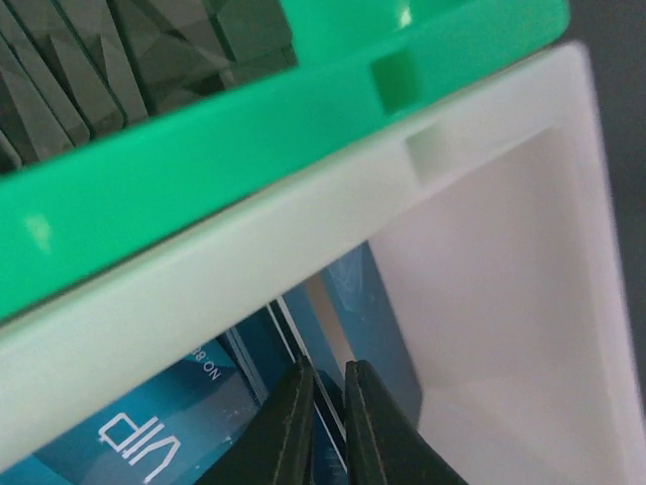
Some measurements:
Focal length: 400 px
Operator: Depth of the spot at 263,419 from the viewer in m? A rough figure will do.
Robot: 0.06 m
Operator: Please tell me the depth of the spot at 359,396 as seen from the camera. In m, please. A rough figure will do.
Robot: 0.07 m
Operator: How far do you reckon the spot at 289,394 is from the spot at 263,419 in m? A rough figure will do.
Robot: 0.01 m
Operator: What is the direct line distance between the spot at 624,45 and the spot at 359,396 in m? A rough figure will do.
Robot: 0.24 m
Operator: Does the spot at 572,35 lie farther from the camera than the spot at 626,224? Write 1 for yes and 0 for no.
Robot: 0
